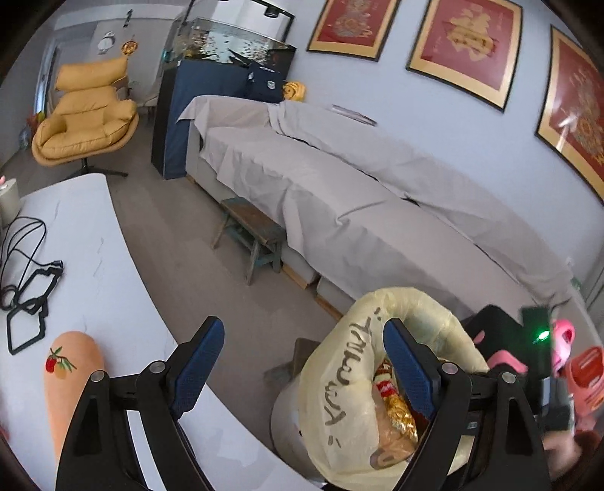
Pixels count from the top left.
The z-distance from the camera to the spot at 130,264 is 33cm.
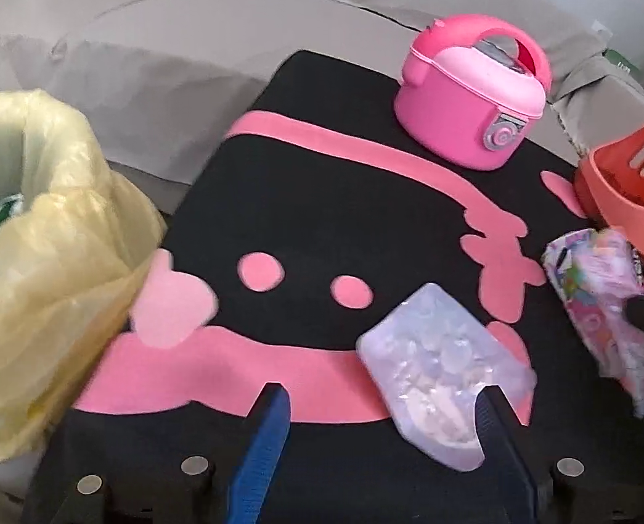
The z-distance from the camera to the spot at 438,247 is 21cm.
